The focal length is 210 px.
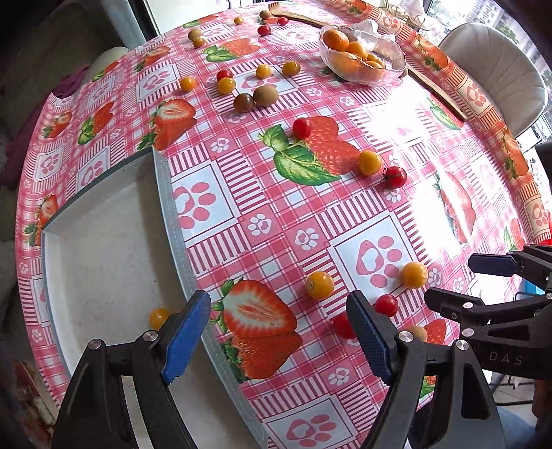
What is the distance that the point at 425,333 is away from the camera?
139mm

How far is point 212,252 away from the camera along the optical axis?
0.174 m

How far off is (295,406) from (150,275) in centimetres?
17.6

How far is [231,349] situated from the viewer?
6.20 inches

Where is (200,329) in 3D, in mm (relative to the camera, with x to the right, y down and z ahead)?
(-40, 48, 98)

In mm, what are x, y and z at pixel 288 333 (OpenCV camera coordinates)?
(8, 80, 161)

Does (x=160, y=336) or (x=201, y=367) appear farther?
(x=201, y=367)

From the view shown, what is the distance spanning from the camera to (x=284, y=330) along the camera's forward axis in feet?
0.530

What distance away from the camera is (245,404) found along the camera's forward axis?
131mm

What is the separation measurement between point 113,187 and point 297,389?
270 mm

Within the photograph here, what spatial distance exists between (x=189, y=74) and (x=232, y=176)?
0.207m

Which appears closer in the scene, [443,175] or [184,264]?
[184,264]

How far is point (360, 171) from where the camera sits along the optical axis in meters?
0.190

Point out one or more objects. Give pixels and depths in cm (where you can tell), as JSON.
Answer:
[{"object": "white tray", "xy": [104, 242], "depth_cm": 17.2}, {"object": "glass bowl", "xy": [393, 57]}]

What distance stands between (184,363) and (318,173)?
17.9 cm

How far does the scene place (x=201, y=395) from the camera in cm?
14.3

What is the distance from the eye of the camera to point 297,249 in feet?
0.576

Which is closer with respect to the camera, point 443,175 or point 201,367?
point 201,367
